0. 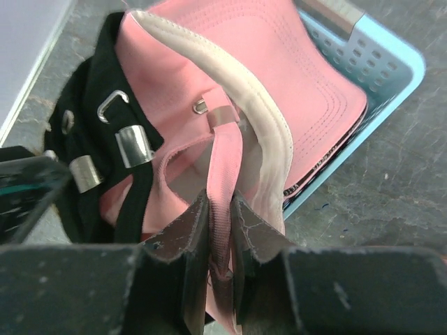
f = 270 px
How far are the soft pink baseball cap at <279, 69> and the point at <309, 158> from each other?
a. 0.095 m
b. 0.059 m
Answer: a
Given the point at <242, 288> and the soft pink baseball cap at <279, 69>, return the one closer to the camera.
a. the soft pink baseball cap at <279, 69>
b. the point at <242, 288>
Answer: b
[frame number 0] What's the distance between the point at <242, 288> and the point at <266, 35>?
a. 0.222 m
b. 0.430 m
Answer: a
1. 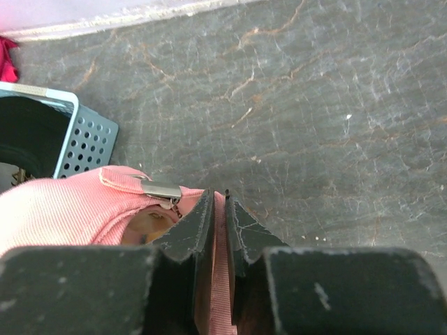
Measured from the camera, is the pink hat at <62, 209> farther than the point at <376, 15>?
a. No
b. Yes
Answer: a
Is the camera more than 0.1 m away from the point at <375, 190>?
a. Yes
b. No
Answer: a
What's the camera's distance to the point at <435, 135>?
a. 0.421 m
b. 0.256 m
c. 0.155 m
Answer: b
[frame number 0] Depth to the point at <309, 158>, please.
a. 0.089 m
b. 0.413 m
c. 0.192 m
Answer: c
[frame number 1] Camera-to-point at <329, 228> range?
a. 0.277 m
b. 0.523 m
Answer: a
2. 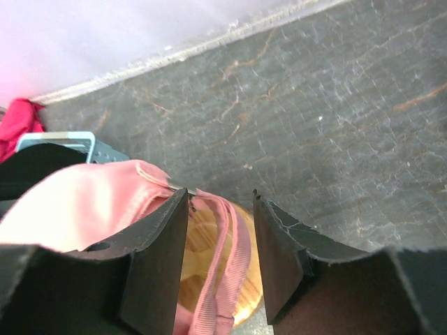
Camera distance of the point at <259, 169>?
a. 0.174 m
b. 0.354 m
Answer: b
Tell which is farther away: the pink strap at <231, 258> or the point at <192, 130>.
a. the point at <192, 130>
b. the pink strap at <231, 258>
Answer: a
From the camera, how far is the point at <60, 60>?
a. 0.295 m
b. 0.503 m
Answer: b
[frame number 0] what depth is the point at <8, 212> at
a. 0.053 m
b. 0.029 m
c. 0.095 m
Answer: c
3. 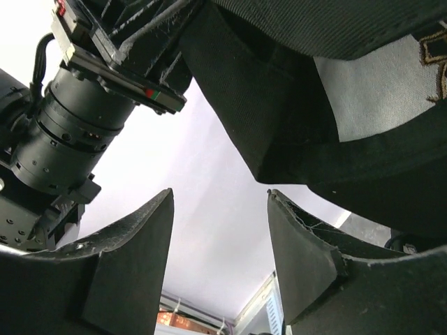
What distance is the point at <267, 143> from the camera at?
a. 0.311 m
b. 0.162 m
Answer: b
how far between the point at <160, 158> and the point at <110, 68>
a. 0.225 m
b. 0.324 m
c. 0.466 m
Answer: c
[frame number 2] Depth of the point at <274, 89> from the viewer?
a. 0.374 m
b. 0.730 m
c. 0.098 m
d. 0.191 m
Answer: a
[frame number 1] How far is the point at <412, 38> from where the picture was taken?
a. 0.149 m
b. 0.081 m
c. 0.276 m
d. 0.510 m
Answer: c
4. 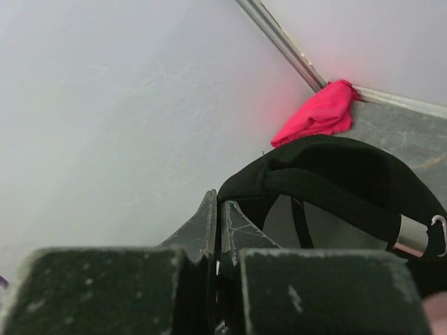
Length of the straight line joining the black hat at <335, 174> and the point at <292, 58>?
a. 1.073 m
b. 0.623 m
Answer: b
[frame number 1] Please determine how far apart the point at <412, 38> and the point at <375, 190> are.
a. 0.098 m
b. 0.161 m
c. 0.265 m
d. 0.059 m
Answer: b
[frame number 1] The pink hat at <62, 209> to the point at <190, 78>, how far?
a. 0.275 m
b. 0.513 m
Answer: a
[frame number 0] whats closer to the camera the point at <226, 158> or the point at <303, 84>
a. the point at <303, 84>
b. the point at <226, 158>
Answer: b
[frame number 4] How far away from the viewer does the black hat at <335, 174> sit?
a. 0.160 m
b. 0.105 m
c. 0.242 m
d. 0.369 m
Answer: a
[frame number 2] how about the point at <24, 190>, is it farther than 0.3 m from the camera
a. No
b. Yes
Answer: b
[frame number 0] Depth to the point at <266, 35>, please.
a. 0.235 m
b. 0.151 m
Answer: a
